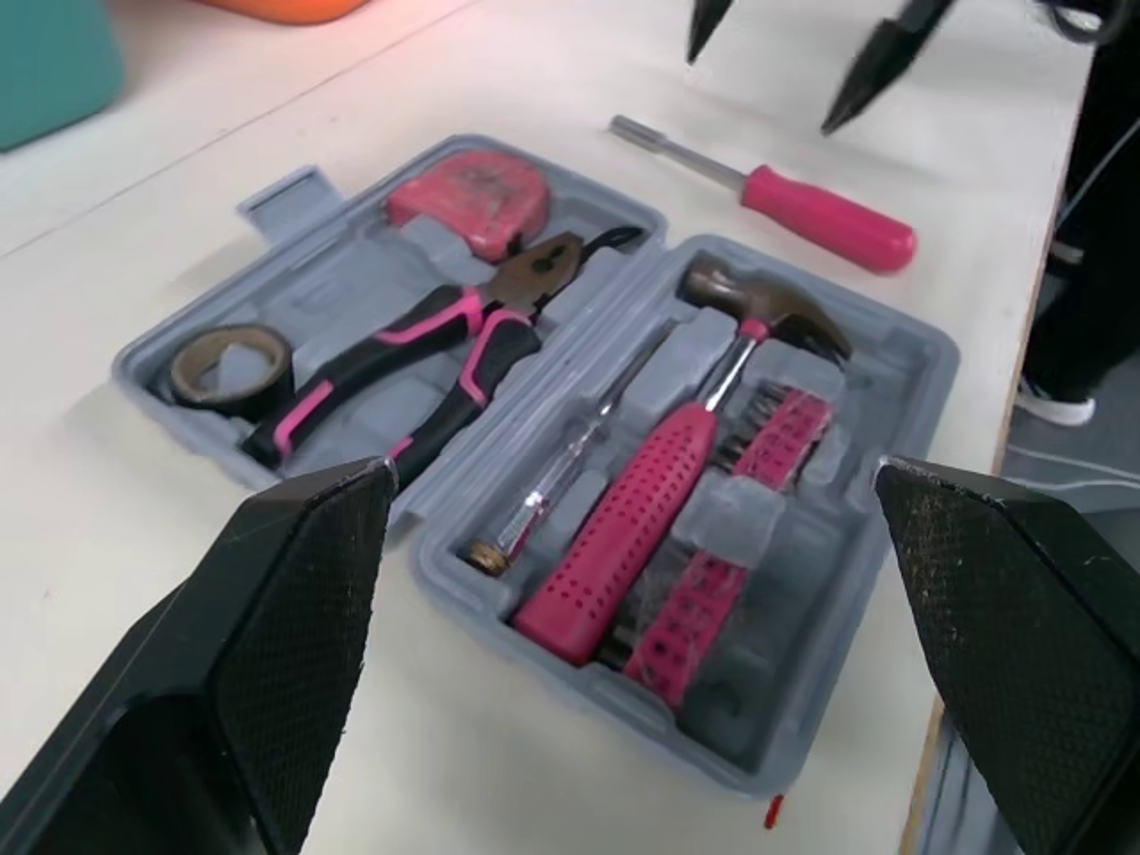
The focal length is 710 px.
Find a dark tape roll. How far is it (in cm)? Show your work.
Pixel: (200, 355)
Edge pixels: (170, 373), (293, 373)
Apparent size = 293 - 170 = 123 px
Physical size: about 4.2 cm
Depth = focal length * physical size / apparent size = 710 * 4.2 / 123 = 24.2 cm
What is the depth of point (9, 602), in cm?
20.6
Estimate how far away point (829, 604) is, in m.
0.21
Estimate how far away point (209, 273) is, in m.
0.30
